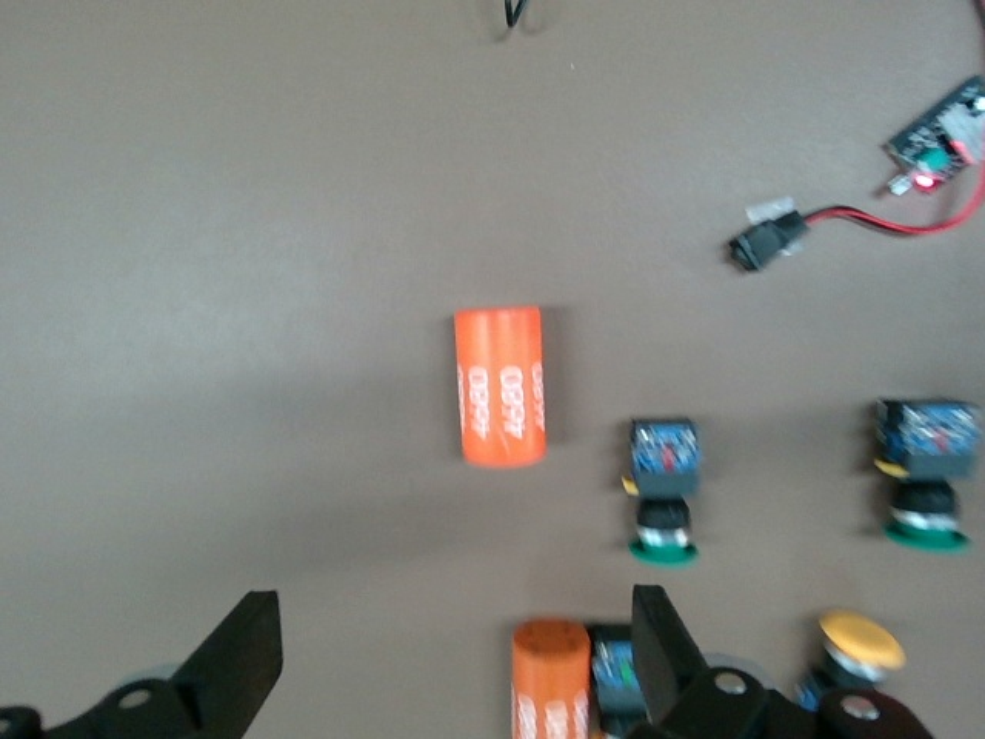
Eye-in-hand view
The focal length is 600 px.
<question>Find the gripper displacement, left-right and up-down in the camera view, that aligns it with the small circuit board at <939, 145>. Answer in m. Return JSON. Count right and down as positive.</question>
<answer>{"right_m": 0.236, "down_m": -0.167}</answer>
<question>Find the gripper displacement, left-right and up-down in the camera view, that aligns it with the orange cylinder at <497, 339>. Answer in m. Return JSON. Use signs: + is right and down.</question>
<answer>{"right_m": 0.010, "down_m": -0.068}</answer>
<question>Find the gripper displacement, left-right and up-down in the camera view, that aligns it with the yellow-capped button at <856, 635>. Answer in m. Return JSON. Positive means right and down.</question>
<answer>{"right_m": 0.209, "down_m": 0.095}</answer>
<question>How far ahead of the fingertips is the orange cylinder at <497, 339>, measured along the gripper's pointing direction? Answer in m. Return JSON.</question>
<answer>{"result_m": 0.147}</answer>
